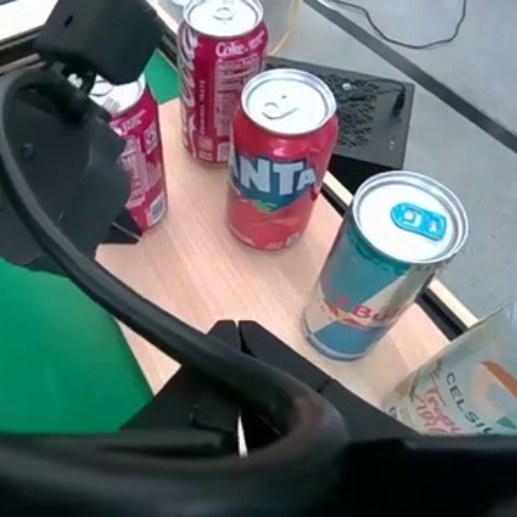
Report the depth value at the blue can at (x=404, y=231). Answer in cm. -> Close to 20.6 centimetres.
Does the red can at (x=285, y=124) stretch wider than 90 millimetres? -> no
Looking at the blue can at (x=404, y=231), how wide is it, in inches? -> Close to 1.9 inches.
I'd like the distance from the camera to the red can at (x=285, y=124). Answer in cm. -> 26.0 centimetres from the camera.
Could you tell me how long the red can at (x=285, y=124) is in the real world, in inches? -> Around 5.0 inches, longest side.
